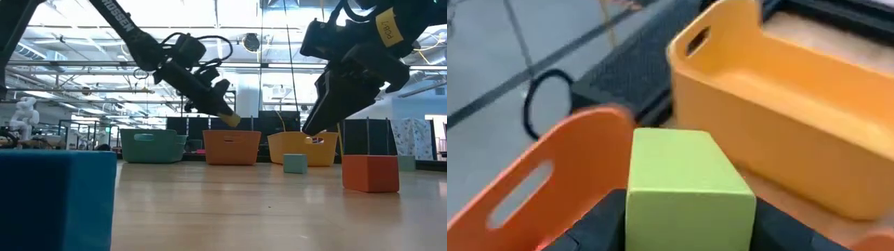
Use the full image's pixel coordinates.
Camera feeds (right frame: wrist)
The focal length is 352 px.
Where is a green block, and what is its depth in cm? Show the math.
Position in the image: (687, 215)
Opposite edges: (626, 212), (753, 218)
Apparent size = √((753 - 626)² + (218 - 212)²) = 127 px
Real size ≈ 3.0 cm
Distance from the camera = focal length × real size / apparent size = 352 × 3.0 / 127 = 8.3 cm
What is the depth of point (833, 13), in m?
0.440
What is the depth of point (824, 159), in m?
0.229
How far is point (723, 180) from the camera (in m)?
0.087
